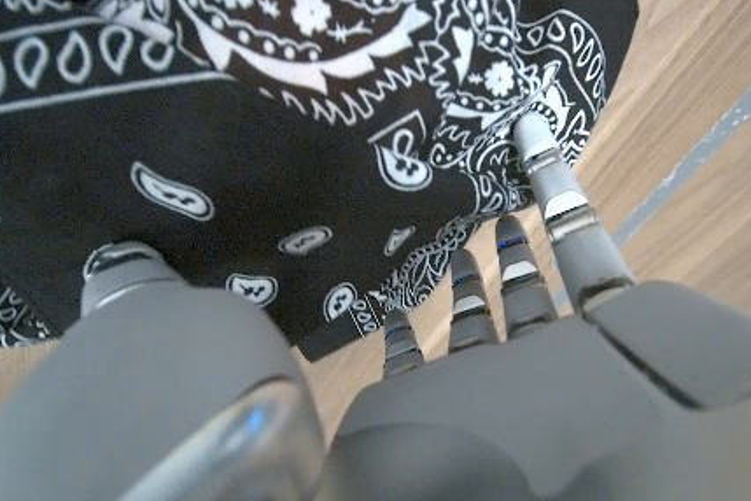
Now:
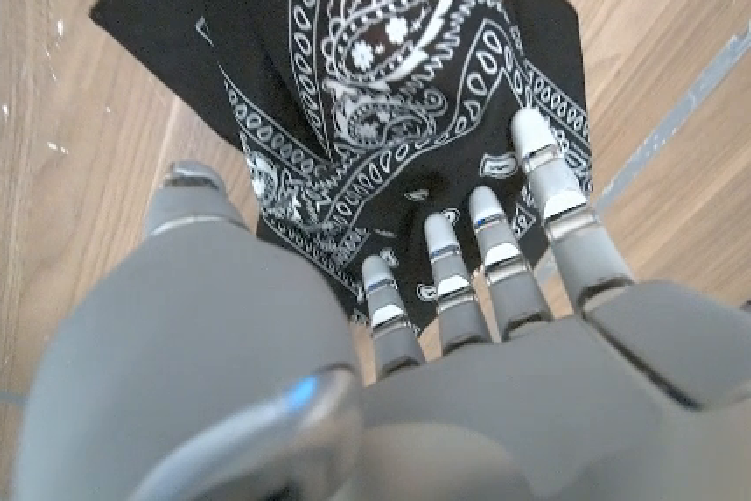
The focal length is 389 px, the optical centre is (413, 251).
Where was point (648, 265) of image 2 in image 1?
[698, 268]
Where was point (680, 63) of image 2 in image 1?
out of view
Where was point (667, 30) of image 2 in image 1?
out of view
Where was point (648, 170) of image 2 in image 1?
[720, 154]
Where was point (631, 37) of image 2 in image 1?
out of view
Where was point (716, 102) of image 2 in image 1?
out of view
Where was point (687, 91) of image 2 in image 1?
out of view
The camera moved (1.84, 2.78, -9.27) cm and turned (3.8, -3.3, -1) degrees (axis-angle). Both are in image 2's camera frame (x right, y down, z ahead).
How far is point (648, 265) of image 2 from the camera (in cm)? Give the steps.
Match in image 1: (698, 268)
Lens distortion: small
With the camera's turn undone = (698, 268) rotated by (-3.8, 3.3, 1) degrees = (735, 301)
Disparity in x = 735 - 648 = 87 px
Pixels from centre = 735 - 413 = 322 px
Depth = (focal length * move right - pixels from centre * move ahead) / disparity = (389 * 1.84 - 322 * (-9.27)) / 87 = (715.76 - (-2984.94)) / 87 = 3700.7 / 87 = 42.5 cm
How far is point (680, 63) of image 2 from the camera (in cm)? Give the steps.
Match in image 1: out of view, so can't triangulate
Estimated depth ≈ 31.4 cm
